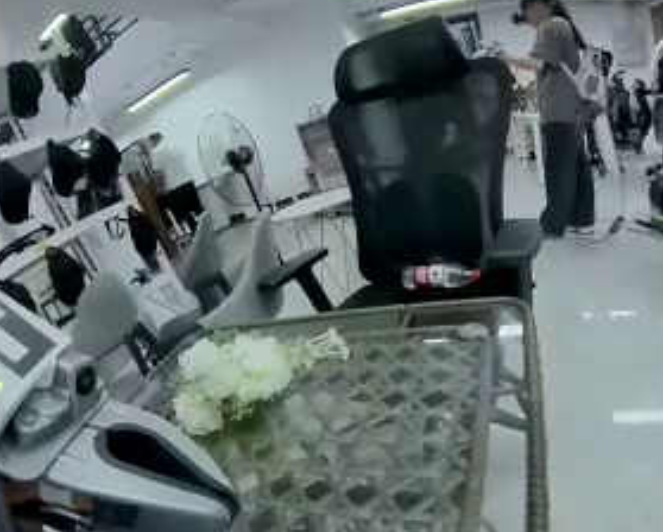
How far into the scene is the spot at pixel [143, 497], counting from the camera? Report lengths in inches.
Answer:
5.9
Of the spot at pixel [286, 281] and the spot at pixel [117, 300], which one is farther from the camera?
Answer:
spot at pixel [117, 300]
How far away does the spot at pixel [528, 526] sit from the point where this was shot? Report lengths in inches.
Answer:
6.7
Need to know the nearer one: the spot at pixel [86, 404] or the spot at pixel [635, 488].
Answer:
spot at pixel [86, 404]
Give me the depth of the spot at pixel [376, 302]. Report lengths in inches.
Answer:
41.8
